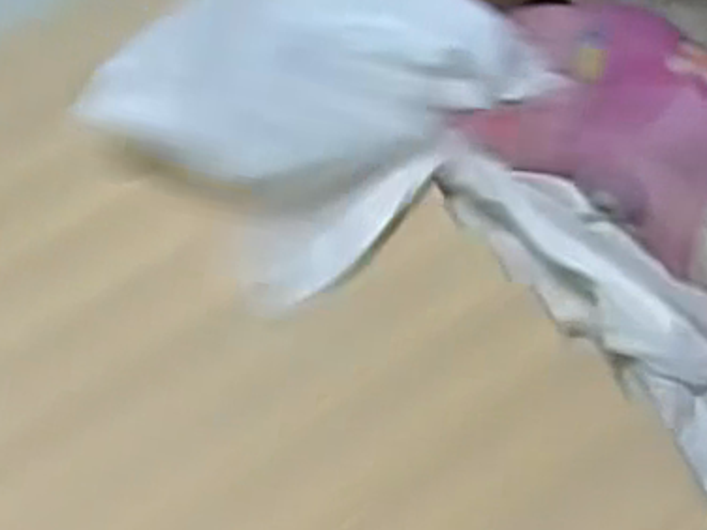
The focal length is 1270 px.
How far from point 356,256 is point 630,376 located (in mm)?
90

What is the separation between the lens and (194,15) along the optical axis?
38.1 centimetres

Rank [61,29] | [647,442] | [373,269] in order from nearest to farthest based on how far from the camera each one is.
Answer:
[647,442] → [373,269] → [61,29]

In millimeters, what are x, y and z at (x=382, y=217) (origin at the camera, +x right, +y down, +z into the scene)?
(9, -14, 384)

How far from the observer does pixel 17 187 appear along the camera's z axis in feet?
1.345

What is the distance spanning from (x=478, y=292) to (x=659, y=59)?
85mm

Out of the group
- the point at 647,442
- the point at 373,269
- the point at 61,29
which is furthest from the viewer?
the point at 61,29

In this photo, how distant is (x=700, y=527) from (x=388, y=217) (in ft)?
0.423

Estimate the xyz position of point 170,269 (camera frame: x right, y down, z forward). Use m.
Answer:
(-0.055, 0.002, 0.389)

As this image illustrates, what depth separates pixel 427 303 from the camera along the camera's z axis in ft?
1.238

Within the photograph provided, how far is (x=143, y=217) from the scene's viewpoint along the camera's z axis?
398 millimetres

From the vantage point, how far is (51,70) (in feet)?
1.458

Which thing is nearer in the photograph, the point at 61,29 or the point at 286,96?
the point at 286,96

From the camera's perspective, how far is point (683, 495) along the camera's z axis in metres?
0.342

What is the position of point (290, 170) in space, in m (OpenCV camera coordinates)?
(-0.018, -0.027, 0.372)

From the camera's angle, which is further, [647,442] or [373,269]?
[373,269]

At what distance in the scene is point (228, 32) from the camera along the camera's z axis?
0.377m

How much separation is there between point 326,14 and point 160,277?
3.66 inches

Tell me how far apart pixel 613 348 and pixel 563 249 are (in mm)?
33

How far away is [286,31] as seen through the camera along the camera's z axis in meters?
0.379

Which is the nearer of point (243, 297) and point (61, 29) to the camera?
point (243, 297)

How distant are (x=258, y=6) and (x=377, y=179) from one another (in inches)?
2.42

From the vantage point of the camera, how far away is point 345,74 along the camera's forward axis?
380mm
